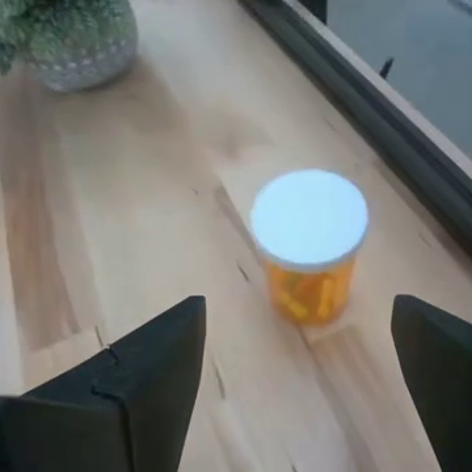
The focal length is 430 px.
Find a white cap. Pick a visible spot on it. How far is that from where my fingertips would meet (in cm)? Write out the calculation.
Where the fingertips would meet: pixel (302, 311), depth ≈ 10.9 cm
White cap: pixel (308, 215), depth ≈ 16.2 cm
Forward = object depth - fingertip depth = 16.2 - 10.9 = 5.3 cm
Right of the fingertips ≈ 0.8 cm
Down from the fingertips ≈ -2.7 cm
Straight-line distance = √(forward² + right² + down²) = √(5.3² + 0.8² + (-2.7)²) = 6.0 cm
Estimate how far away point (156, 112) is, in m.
0.310
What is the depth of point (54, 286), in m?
0.233
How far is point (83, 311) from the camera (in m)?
0.222
